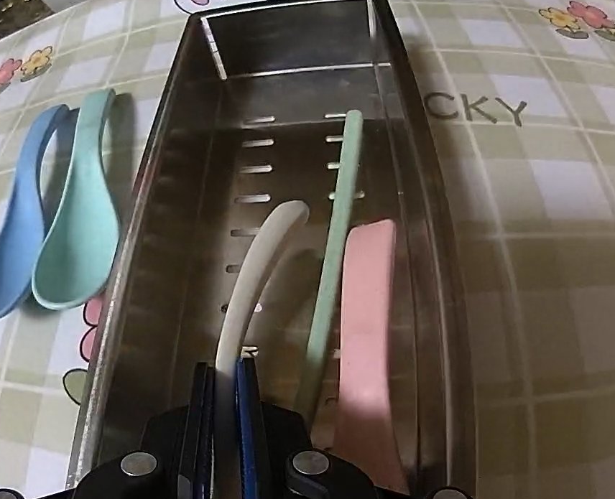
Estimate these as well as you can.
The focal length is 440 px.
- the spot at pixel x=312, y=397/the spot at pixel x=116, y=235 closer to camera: The spot at pixel x=312, y=397.
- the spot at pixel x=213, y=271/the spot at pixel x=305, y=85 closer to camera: The spot at pixel x=213, y=271.
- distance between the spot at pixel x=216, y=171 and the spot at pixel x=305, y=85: 67 millimeters.
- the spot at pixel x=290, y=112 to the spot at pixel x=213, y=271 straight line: 89 millimeters.
